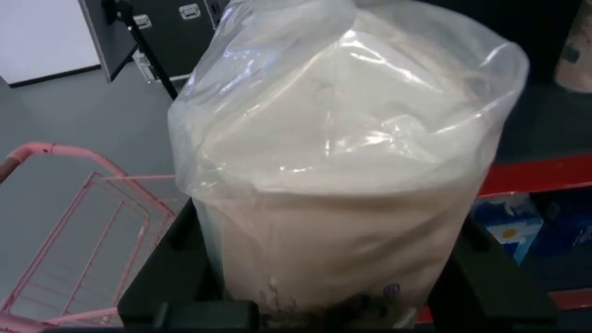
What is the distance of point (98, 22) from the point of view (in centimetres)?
70.4

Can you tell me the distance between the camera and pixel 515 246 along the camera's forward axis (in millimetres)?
572

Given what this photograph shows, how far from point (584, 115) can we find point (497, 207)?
216mm

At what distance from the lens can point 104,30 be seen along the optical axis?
2.423ft

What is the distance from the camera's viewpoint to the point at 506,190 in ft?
1.17

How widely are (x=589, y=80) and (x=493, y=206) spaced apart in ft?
0.80

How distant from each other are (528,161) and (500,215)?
0.757ft

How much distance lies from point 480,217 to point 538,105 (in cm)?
22.2

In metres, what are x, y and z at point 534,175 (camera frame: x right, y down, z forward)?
(0.281, 0.004, 0.351)

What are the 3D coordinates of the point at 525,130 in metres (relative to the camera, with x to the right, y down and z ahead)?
(0.297, -0.052, 0.384)

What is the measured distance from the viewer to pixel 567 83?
42.0 centimetres

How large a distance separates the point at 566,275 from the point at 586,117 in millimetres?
439

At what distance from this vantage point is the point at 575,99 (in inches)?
16.00

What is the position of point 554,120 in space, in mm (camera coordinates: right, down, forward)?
(337, -66, 387)

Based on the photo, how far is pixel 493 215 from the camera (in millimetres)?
543

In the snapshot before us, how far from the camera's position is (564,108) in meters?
0.40

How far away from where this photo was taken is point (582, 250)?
66.8 centimetres
